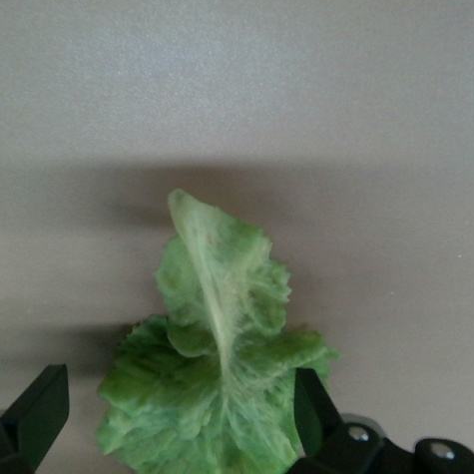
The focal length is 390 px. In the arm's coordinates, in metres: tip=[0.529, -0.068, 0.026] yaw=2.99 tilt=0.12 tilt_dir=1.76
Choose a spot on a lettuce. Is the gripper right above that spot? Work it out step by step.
Lettuce: pixel (198, 389)
Going straight down, the gripper lands at: (185, 357)
Offset right in the image ≈ 0.006 m
Offset up in the image ≈ -0.017 m
Image right, in the arm's axes = (cos(yaw), sin(yaw)) = (cos(2.99), sin(2.99)) = (-0.989, 0.151)
Image up, in the arm's axes = (-sin(yaw), cos(yaw)) = (-0.151, -0.989)
Move = offset right × image right + offset up × image up = 0.006 × (-0.989, 0.151) + (-0.017) × (-0.151, -0.989) = (-0.003, 0.018) m
New position = tip + move = (0.529, -0.068) + (-0.003, 0.018) = (0.526, -0.050) m
Length of the move = √((-0.003)² + 0.018²) = 0.018 m
Lined up (within 0.02 m)? 0.018 < 0.02, so yes
